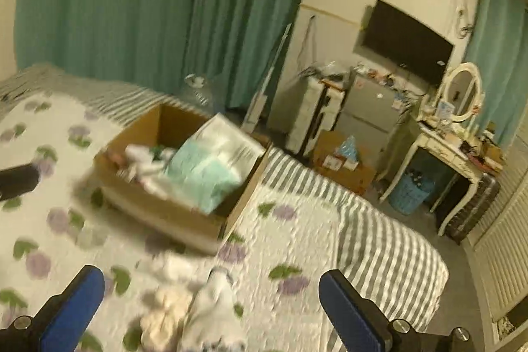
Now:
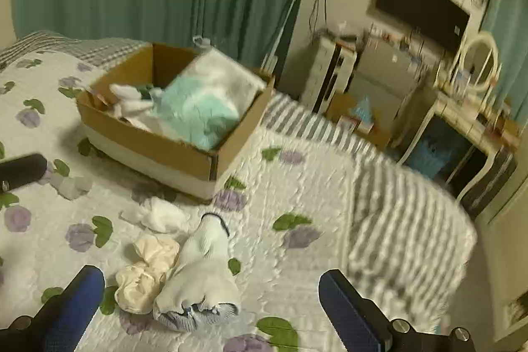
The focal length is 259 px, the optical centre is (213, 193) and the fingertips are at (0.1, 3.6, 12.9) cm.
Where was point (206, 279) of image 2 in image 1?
[221, 324]
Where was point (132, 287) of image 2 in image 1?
[156, 331]
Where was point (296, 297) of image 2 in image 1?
[290, 335]
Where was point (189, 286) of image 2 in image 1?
[208, 329]
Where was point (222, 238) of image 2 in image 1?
[227, 288]
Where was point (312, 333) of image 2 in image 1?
out of view
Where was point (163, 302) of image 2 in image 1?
[186, 343]
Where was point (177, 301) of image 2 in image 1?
[198, 342]
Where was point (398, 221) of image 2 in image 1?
[377, 268]
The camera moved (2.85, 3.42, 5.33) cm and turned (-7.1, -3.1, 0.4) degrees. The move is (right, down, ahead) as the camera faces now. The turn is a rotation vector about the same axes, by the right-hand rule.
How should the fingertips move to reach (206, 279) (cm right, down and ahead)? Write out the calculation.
In image 1: (221, 324)
Lens distortion: large, but it mostly cancels out here
Corrected for the turn = (221, 324) rotated by (7.1, 3.1, -0.4) degrees = (235, 286)
Disparity in x = 235 − 206 = 29 px
Pixels from centre = 235 − 213 = 22 px
Depth = (focal length × move right − pixels from centre × move ahead) / disparity = (259 × 2.85 − 22 × 5.33) / 29 = (738.15 − 117.26) / 29 = 620.89 / 29 = 21.4 cm
Right of the camera ≈ -0.6 cm
Down from the camera ≈ 7.4 cm
From the fingertips = (right, down, depth) − fingertips = (-0.6, 7.4, 21.4) − (0.1, 3.6, 12.9) = (-0.7, 3.8, 8.5) cm
Between the fingers? no
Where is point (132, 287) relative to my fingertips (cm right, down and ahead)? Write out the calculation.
In image 1: (156, 331)
Lens distortion: large, but it mostly cancels out here
Corrected for the turn = (156, 331) rotated by (7.1, 3.1, -0.4) degrees = (174, 291)
Disparity in x = 174 − 132 = 42 px
Pixels from centre = 174 − 213 = -39 px
Depth = (focal length × move right − pixels from centre × move ahead) / disparity = (259 × 2.85 − (-39) × 5.33) / 42 = (738.15 − (-207.87)) / 42 = 946.02 / 42 = 22.5 cm
Right of the camera ≈ -7.6 cm
Down from the camera ≈ 8.8 cm
From the fingertips = (right, down, depth) − fingertips = (-7.6, 8.8, 22.5) − (0.1, 3.6, 12.9) = (-7.7, 5.2, 9.6) cm
Between the fingers? no
